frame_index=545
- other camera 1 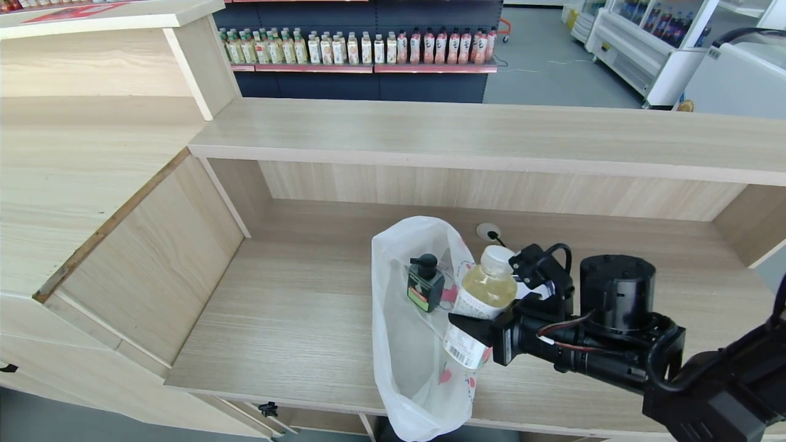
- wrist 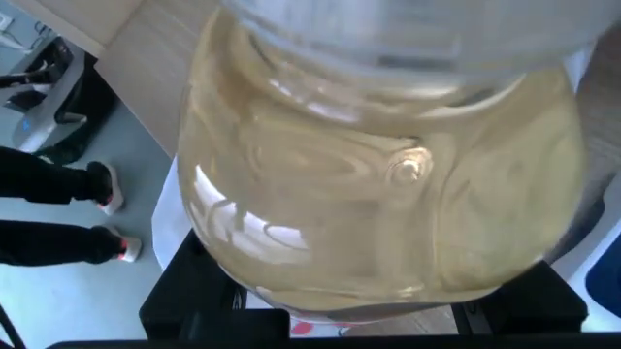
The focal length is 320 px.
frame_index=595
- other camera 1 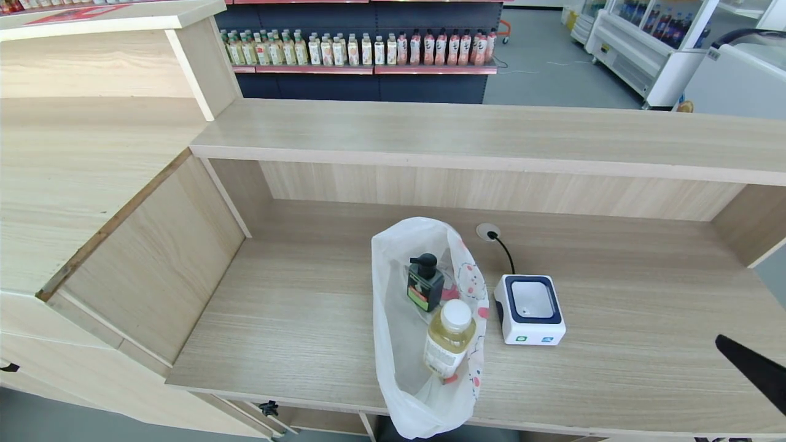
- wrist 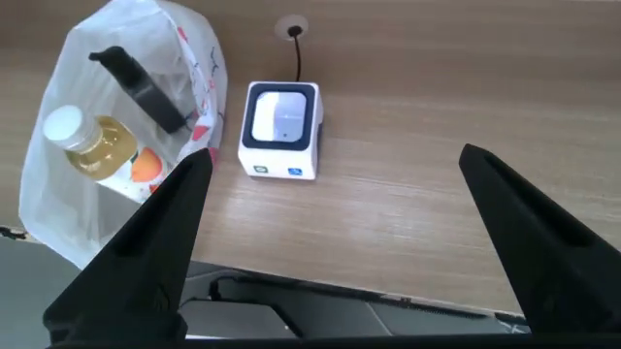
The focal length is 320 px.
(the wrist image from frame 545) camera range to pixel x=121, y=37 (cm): 48
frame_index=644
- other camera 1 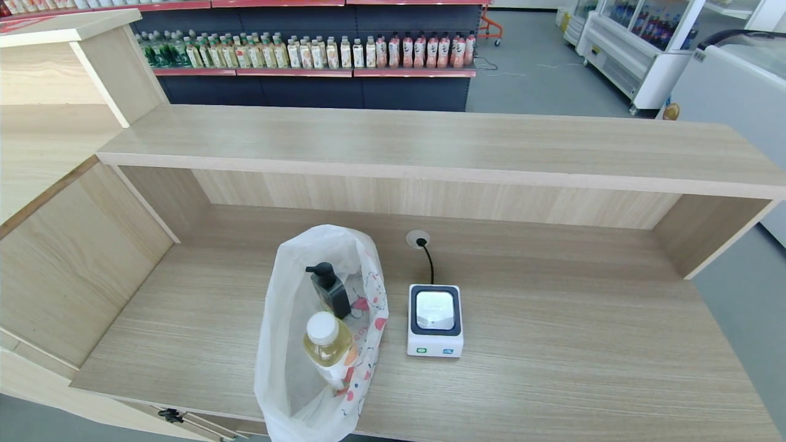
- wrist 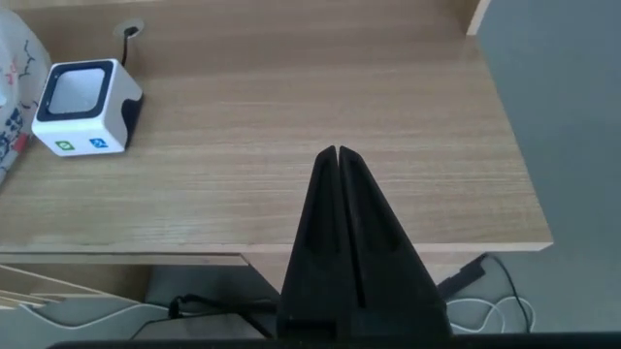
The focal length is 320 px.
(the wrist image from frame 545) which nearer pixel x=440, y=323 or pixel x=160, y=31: pixel x=440, y=323
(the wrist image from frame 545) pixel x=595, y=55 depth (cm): 24
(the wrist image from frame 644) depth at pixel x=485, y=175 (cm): 37
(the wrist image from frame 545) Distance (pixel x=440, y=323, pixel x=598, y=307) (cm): 9
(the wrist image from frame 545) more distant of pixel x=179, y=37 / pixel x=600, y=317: pixel x=179, y=37
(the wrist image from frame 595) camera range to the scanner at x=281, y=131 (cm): 39
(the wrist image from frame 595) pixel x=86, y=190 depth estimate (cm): 41
